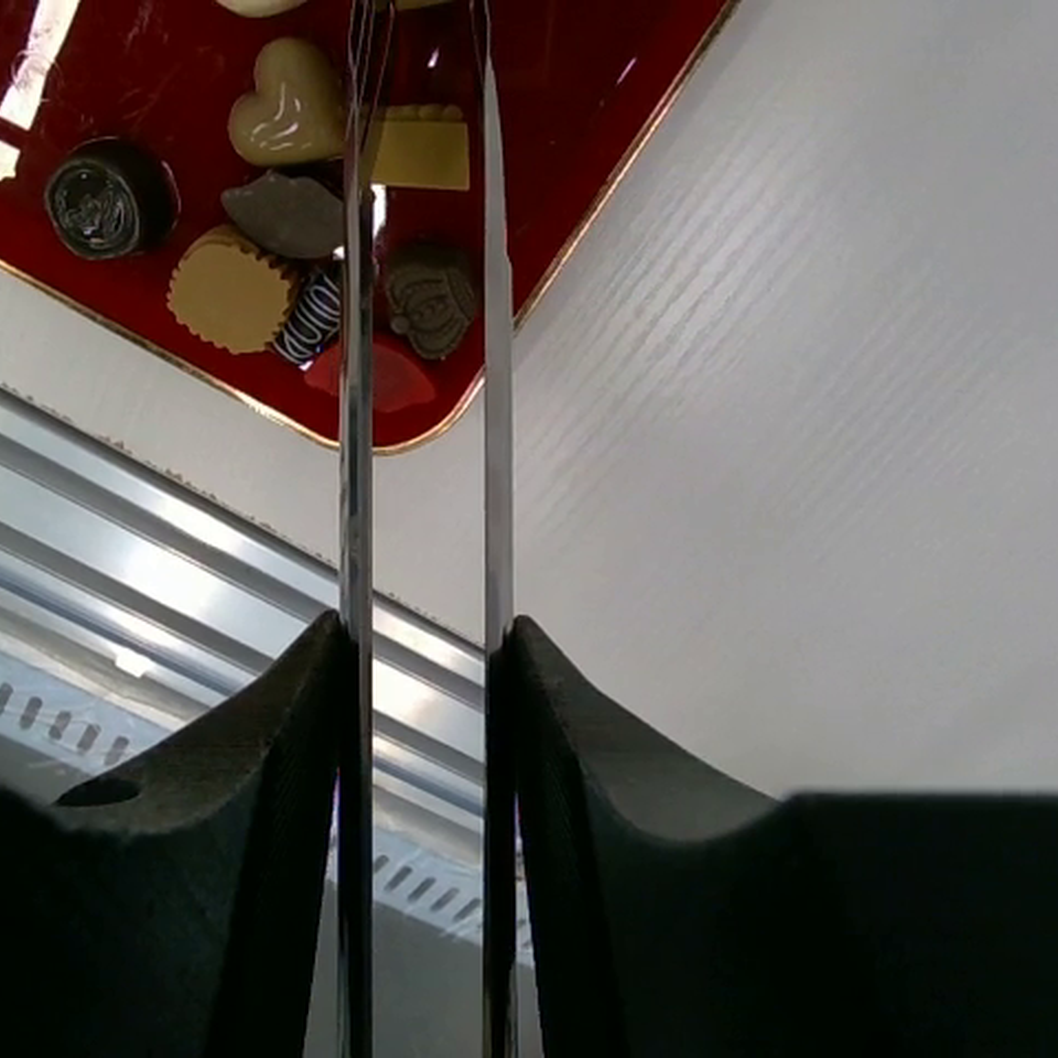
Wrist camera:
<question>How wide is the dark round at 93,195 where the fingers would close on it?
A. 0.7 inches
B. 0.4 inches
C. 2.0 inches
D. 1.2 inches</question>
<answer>D</answer>
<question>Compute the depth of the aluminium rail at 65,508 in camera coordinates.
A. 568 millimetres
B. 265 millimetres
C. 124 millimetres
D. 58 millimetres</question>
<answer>B</answer>
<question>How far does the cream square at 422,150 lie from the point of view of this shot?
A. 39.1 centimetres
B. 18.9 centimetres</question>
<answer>B</answer>
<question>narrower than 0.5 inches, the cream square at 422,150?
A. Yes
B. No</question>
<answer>B</answer>
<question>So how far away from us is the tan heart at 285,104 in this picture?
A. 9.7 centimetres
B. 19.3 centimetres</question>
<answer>B</answer>
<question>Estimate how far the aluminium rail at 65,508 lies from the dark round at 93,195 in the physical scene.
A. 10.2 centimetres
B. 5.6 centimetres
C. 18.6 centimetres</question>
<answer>A</answer>
